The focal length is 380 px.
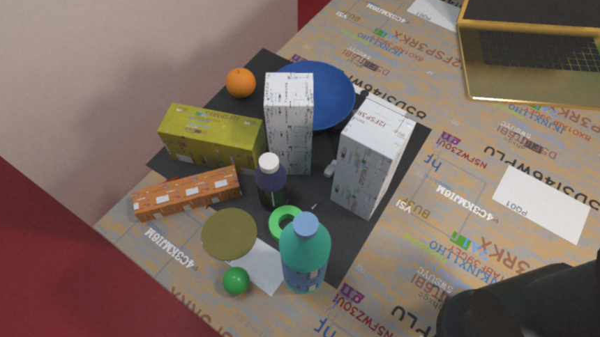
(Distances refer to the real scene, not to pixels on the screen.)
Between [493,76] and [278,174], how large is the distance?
0.551m

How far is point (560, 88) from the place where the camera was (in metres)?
0.813

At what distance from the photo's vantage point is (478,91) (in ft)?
2.648

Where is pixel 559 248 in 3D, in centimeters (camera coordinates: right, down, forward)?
(43.8, 13.6, 64.9)

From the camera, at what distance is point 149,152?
124.3 centimetres

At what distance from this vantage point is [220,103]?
0.805 meters

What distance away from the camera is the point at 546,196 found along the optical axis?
2.289ft

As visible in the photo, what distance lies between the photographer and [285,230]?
49.2 cm

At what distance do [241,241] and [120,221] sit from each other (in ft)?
0.715

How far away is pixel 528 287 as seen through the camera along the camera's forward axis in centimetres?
40.7

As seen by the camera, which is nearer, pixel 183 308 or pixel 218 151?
pixel 218 151

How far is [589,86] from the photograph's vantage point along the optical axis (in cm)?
81.5

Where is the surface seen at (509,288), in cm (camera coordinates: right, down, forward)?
(22.8, 13.1, 41.7)

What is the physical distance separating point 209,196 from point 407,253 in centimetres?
35.0

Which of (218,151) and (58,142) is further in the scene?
(58,142)

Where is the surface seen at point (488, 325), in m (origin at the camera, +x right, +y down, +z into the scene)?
(0.216, 0.181, 0.441)

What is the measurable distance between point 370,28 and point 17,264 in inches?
55.65

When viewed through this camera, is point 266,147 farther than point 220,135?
Yes

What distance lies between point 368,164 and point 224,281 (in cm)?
28.1

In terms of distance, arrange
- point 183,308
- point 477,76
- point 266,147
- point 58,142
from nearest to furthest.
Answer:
point 266,147
point 477,76
point 58,142
point 183,308

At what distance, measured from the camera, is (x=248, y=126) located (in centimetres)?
66.3

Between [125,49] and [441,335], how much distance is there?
0.928m

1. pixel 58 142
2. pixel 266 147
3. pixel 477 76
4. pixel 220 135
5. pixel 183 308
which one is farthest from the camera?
pixel 183 308
